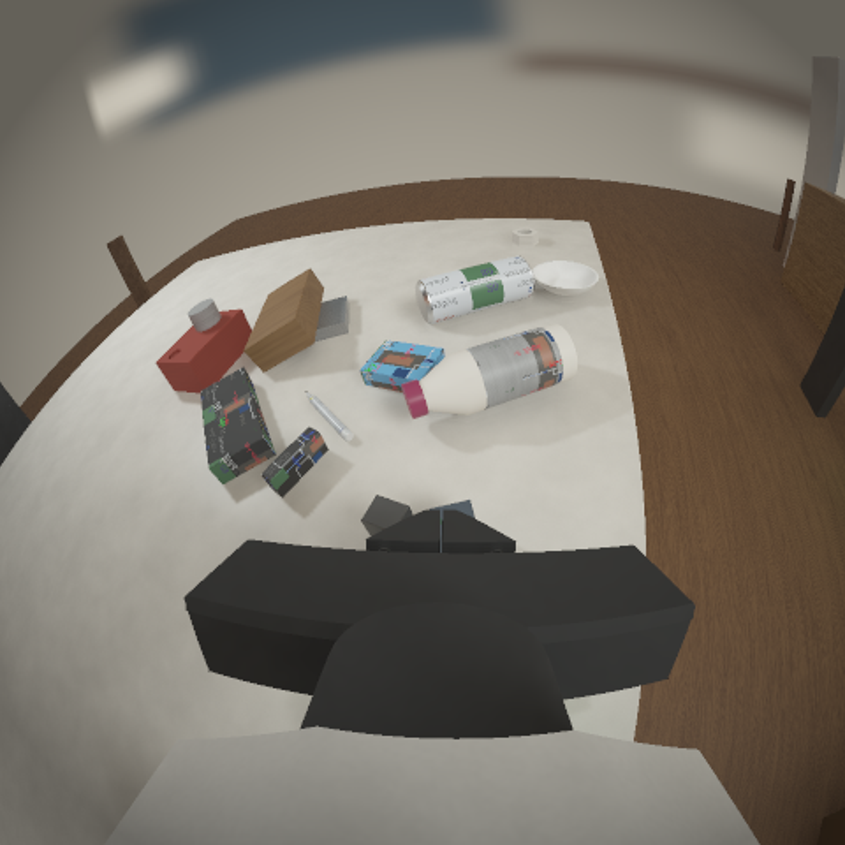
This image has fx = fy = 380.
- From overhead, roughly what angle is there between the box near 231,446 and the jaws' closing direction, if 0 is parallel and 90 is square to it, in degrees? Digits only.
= 57
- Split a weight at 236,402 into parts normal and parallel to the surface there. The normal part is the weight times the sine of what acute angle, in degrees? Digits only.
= 90
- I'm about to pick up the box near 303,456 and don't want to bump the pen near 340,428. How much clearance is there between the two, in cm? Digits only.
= 1.5
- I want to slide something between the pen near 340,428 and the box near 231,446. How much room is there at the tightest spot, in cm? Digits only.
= 5.0
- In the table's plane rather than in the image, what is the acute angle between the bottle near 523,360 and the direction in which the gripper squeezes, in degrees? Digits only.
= 20
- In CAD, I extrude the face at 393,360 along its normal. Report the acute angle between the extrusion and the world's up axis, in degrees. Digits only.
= 0
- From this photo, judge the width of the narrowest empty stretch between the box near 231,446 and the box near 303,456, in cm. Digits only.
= 2.9
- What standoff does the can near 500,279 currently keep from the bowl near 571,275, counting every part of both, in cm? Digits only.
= 1.2
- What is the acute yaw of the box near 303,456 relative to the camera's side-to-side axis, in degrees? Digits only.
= 54
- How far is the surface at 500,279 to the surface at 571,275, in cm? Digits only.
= 13.2
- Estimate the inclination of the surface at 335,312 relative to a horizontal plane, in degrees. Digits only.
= 1
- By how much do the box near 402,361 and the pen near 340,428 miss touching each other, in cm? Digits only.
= 4.5
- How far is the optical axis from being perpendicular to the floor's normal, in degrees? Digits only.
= 46
